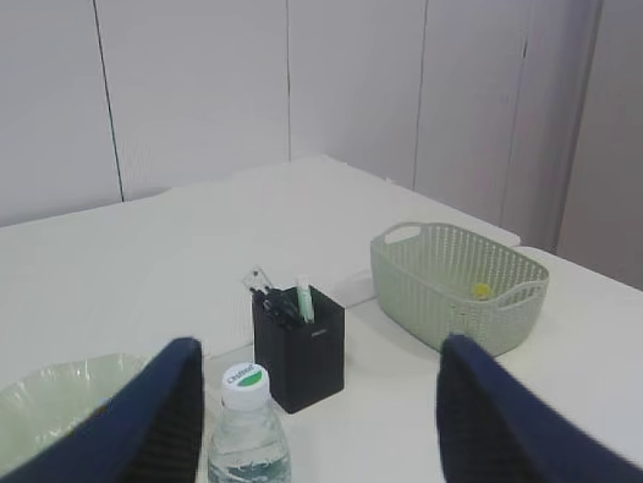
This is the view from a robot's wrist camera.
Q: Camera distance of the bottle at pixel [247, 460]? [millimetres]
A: 416 mm
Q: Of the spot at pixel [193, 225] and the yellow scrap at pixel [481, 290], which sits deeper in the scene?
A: the spot at pixel [193, 225]
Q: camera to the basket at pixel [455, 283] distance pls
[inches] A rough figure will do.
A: 34 in
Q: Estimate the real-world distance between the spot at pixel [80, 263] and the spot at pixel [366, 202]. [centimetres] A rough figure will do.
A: 54 cm
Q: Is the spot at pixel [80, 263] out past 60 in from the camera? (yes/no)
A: no
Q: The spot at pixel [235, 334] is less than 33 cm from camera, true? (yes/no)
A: no
